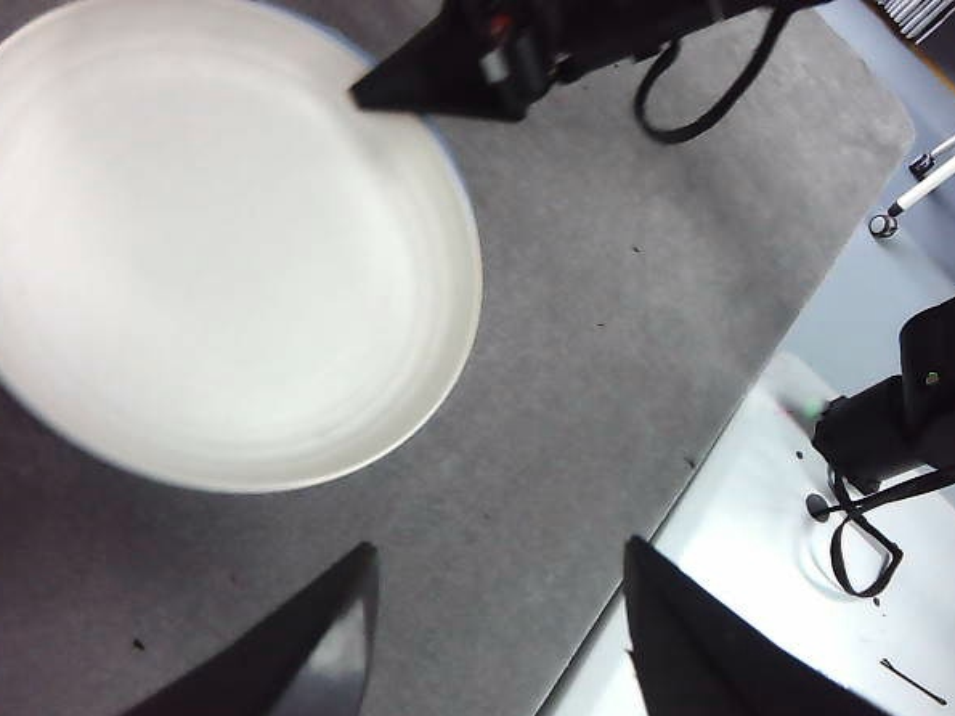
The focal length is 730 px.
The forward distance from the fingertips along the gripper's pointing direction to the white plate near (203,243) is 20.0 centimetres.
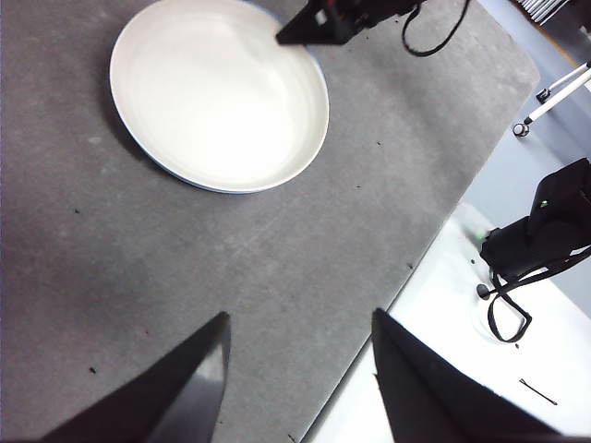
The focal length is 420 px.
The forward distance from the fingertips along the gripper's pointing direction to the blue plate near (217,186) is 25.7 centimetres.
